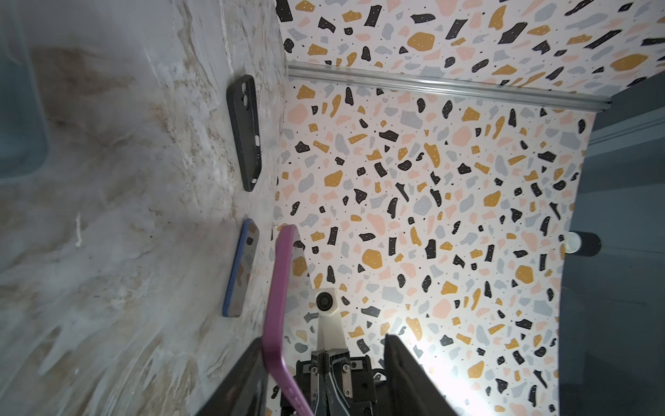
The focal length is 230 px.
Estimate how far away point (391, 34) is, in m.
0.532
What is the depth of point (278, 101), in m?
0.539
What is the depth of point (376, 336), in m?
0.701
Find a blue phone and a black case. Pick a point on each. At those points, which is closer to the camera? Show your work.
Blue phone: pixel (241, 272), depth ≈ 37.5 cm
Black case: pixel (243, 107), depth ≈ 32.0 cm
Depths: 32.0 < 37.5
Closer: black case
